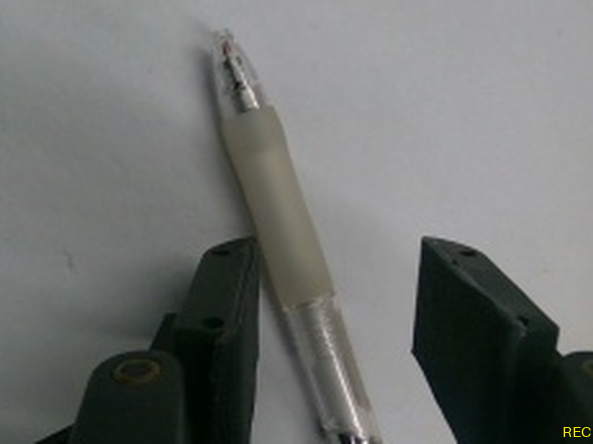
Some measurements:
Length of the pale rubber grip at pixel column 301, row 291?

Roughly 38 millimetres.

